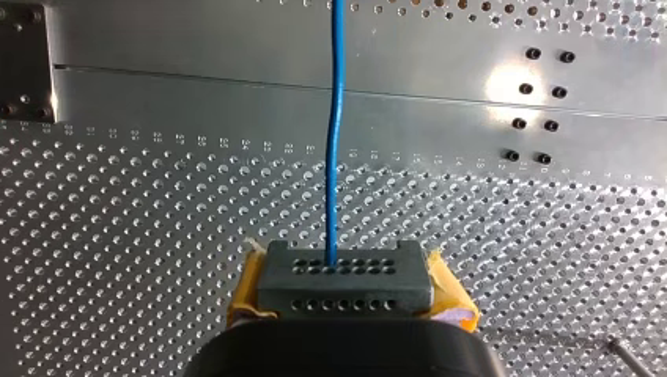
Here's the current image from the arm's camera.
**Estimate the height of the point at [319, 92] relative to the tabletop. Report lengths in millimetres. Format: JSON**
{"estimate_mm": 0}

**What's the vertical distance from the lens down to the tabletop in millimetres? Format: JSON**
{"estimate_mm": 432}

